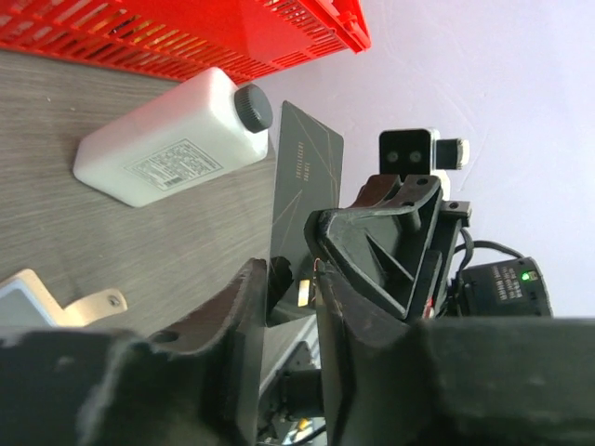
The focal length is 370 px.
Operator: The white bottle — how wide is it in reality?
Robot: 0.082 m
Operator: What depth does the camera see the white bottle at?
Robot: 0.270 m
